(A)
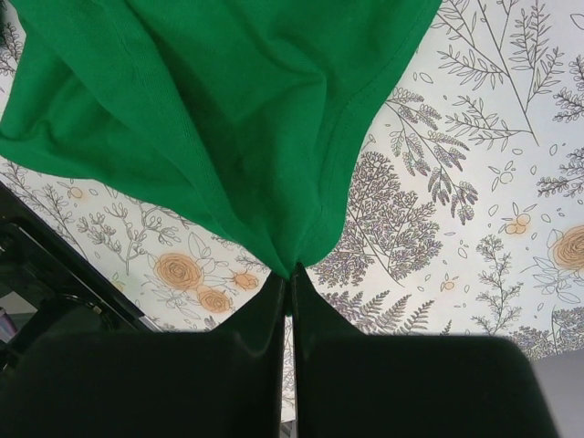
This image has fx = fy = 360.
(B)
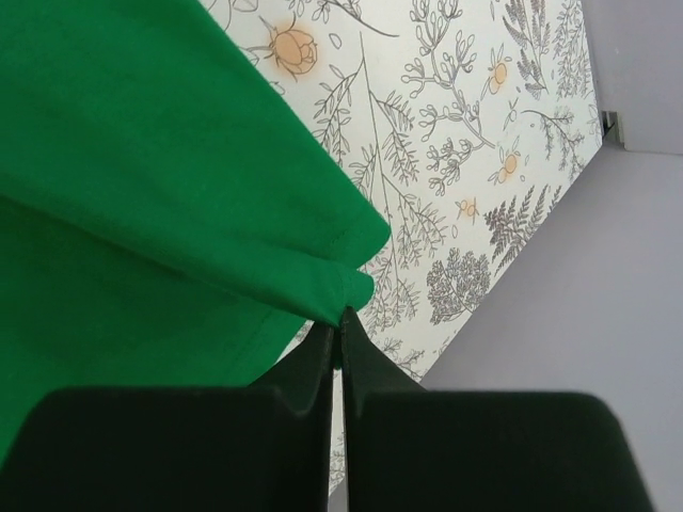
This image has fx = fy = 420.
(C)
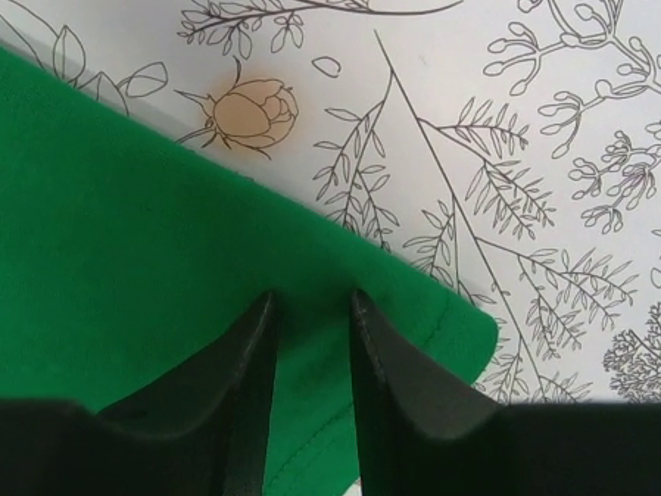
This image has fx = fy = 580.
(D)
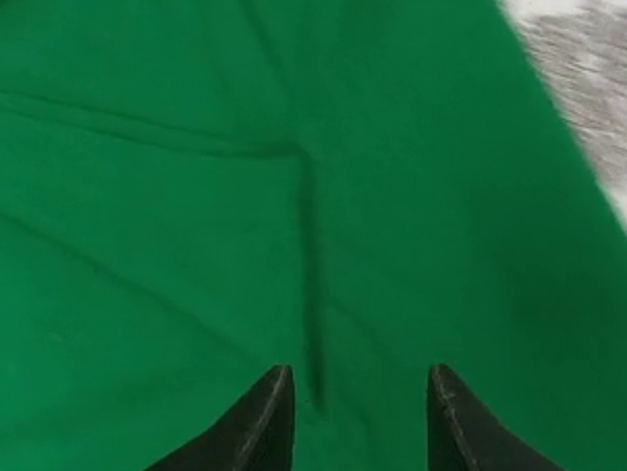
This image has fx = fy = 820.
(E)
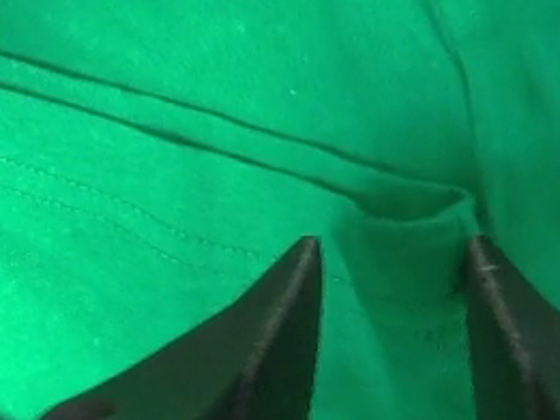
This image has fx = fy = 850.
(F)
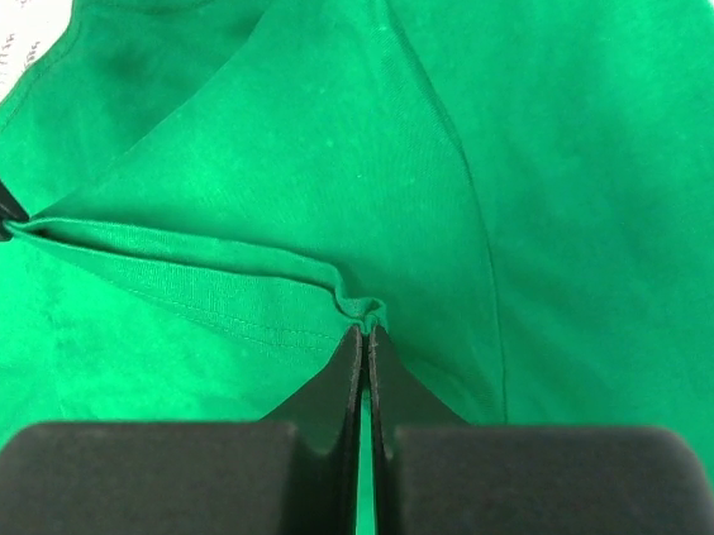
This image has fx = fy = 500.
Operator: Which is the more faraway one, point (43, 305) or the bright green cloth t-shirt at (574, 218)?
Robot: point (43, 305)
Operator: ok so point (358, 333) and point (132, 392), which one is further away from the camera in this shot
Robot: point (132, 392)
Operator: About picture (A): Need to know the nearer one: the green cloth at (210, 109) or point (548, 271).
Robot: green cloth at (210, 109)
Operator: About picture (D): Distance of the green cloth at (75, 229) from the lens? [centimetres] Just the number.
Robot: 28.5
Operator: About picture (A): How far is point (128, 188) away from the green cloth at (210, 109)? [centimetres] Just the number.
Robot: 8.0
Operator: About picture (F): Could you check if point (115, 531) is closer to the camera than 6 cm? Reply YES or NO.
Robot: YES
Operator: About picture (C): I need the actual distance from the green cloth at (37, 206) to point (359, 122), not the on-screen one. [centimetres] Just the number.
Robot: 7.6
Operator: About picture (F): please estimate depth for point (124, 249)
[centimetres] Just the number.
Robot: 18.2
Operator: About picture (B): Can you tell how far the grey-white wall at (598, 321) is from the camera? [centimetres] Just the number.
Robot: 28.8
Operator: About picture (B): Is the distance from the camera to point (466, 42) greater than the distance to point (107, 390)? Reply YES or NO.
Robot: YES
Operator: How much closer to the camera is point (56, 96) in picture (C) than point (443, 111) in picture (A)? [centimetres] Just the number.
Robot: 9.2
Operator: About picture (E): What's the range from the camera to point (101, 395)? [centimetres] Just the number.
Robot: 8.4
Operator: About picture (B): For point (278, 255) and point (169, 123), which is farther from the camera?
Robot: point (278, 255)
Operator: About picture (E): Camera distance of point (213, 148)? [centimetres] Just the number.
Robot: 17.7
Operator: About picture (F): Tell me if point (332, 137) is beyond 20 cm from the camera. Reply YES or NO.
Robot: NO
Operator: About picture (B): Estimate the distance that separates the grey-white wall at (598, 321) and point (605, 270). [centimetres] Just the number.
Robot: 4.4
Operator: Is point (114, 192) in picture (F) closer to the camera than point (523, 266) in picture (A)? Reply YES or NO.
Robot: YES
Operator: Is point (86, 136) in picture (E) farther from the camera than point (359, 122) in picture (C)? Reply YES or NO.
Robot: YES
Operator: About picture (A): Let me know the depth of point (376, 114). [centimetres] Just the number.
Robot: 21.2
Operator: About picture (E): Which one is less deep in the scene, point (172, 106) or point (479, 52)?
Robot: point (479, 52)
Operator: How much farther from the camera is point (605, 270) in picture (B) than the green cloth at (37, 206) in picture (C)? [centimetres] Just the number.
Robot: 18.3
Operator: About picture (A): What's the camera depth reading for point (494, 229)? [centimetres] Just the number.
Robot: 24.9
